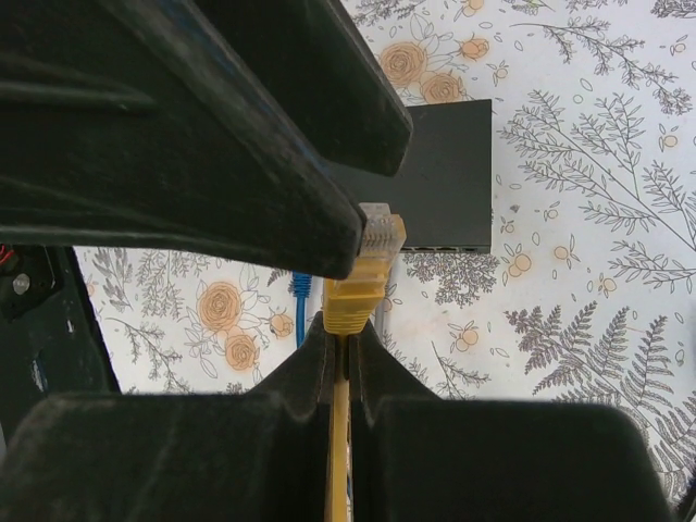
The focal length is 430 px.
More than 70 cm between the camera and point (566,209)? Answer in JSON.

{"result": false}

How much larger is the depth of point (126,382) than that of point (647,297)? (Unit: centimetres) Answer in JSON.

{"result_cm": 9.9}

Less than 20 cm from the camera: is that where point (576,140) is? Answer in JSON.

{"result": false}

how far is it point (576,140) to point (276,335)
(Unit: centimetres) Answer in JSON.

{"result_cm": 25.0}

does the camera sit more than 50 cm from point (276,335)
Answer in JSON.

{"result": false}

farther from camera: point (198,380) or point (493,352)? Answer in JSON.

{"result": "point (198,380)"}

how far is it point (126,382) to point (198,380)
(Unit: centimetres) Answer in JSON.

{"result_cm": 7.0}

